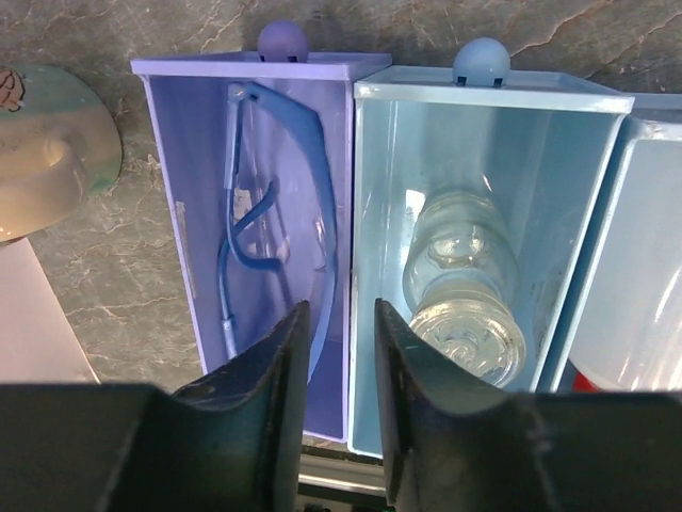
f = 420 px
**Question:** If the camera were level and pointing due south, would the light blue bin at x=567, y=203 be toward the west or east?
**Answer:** West

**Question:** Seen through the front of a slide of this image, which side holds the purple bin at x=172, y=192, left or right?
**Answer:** Left

